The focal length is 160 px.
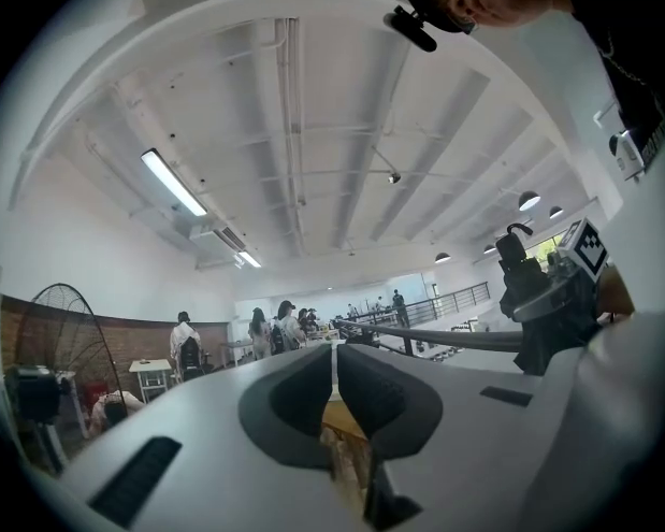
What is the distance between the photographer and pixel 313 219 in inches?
151.84

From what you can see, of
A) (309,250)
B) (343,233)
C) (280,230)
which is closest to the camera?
(280,230)

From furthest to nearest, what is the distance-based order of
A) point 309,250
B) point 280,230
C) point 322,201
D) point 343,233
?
1. point 309,250
2. point 343,233
3. point 280,230
4. point 322,201

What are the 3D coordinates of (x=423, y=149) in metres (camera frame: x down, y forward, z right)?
(-2.116, 2.353, 1.658)

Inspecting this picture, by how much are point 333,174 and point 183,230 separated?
10.207 feet

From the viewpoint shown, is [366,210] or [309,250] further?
[309,250]

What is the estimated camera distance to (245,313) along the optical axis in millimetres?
5149

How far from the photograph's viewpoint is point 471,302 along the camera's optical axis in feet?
18.288

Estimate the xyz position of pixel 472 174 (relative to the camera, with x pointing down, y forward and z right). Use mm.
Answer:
(-2248, 2931, 3418)

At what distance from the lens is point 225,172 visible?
1.953 meters

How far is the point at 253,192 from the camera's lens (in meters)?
2.525

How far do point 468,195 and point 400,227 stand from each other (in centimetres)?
235.0

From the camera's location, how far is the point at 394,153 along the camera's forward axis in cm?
238.8

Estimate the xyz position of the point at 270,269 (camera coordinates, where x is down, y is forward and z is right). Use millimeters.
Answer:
(110, 5391, -2152)

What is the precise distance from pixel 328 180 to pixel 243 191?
1.503m

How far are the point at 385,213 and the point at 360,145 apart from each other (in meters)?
2.456

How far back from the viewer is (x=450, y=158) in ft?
8.141

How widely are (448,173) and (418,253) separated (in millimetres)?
3387

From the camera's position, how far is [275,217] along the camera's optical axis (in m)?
3.371

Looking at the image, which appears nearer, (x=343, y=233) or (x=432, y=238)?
(x=343, y=233)

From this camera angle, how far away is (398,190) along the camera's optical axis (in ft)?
11.381

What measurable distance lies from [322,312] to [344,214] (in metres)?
3.400

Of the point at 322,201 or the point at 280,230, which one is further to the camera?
the point at 280,230
